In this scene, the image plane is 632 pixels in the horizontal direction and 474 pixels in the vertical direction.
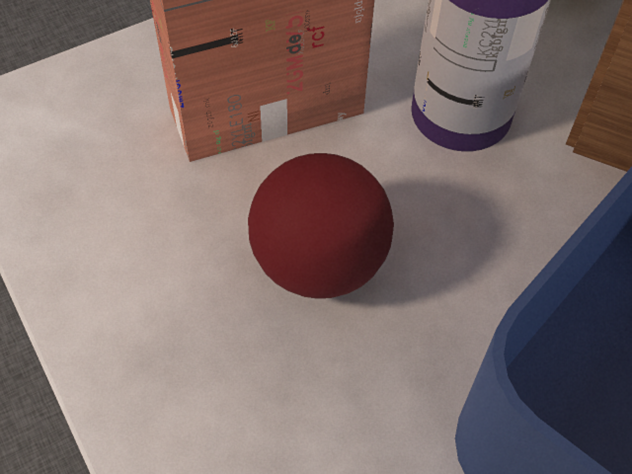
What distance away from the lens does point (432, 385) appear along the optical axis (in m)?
0.41

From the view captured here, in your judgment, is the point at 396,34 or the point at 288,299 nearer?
the point at 288,299

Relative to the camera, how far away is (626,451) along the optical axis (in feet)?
1.27

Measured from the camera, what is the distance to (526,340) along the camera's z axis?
15.93 inches

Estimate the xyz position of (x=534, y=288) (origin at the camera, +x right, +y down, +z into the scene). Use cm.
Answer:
(8.1, 1.9, 33.2)

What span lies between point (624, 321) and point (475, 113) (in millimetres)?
124

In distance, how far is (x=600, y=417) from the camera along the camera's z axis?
396mm

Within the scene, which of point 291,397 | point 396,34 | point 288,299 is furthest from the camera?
point 396,34

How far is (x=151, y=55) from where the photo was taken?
51.0 cm

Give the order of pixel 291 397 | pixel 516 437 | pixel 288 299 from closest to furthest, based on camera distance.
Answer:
pixel 516 437 < pixel 291 397 < pixel 288 299

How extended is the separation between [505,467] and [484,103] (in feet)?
0.61

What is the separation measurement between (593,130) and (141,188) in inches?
9.21

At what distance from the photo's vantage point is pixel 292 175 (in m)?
0.39

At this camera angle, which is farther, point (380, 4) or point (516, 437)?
point (380, 4)

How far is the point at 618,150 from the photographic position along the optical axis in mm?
462

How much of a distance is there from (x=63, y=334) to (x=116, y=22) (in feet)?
4.12

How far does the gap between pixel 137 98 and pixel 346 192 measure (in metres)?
0.17

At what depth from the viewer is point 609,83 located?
0.43m

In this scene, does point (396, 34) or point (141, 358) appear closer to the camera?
point (141, 358)

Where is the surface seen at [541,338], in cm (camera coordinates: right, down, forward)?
(10.5, 4.7, 41.6)

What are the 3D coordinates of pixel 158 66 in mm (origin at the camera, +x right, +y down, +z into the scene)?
(-89, -96, 505)

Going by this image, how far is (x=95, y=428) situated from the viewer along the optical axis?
393 mm

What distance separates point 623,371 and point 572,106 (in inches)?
6.29
